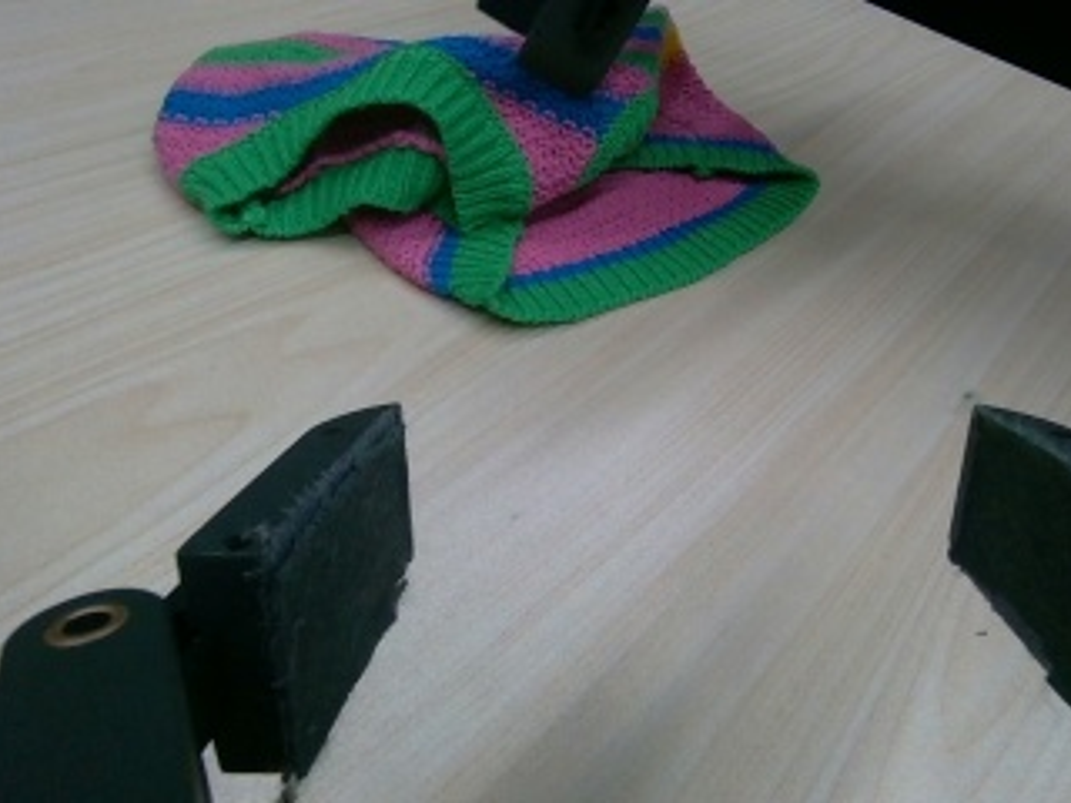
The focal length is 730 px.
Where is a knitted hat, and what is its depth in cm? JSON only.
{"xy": [547, 202], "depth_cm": 25.2}
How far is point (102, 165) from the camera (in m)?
0.23
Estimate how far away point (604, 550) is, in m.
0.17
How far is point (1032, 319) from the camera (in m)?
0.26
